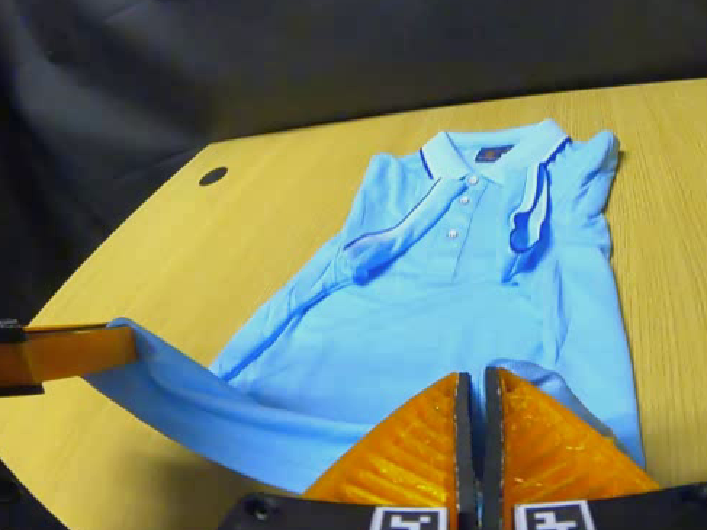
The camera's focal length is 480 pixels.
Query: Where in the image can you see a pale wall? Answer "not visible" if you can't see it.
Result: not visible
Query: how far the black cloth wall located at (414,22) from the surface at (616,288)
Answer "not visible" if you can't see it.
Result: 0.457 m.
